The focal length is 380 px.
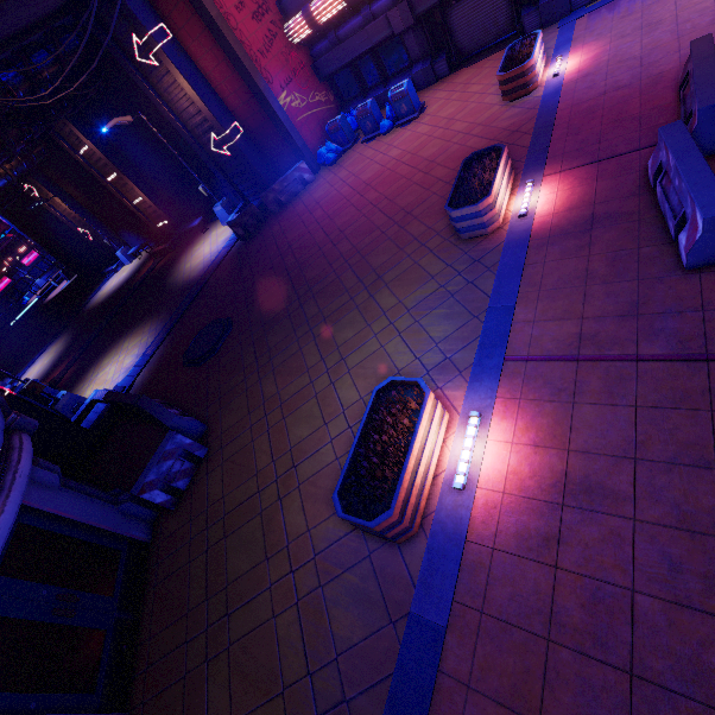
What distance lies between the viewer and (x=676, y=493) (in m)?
4.10

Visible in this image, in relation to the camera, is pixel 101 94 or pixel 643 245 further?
pixel 101 94

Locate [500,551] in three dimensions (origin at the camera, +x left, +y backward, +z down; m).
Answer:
(-1.74, -4.66, 2.36)

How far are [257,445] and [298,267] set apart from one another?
6.37 meters

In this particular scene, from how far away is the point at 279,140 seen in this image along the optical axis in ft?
54.7

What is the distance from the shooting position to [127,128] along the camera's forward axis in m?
19.1

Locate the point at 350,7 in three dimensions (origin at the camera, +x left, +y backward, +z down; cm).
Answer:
(27, -1514, -1412)

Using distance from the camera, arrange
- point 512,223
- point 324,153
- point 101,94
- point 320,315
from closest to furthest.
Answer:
point 512,223 → point 320,315 → point 324,153 → point 101,94

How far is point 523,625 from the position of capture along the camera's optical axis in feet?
13.6

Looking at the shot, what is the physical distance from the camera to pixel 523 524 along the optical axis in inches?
185

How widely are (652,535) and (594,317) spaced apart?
3.10m

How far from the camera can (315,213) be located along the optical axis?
1444 centimetres

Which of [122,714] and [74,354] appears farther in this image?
[74,354]

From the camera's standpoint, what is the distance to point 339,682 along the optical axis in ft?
15.6

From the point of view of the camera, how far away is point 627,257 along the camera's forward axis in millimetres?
6111

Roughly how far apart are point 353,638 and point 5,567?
18.1ft

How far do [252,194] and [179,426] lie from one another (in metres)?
13.9

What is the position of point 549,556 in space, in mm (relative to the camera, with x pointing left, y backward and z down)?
(-2195, -4376, 2274)

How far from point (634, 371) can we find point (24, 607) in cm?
949

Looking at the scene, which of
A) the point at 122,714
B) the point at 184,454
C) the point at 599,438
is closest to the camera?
the point at 599,438

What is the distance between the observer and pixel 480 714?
3920 millimetres

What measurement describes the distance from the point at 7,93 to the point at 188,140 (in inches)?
240

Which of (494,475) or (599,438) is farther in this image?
(494,475)
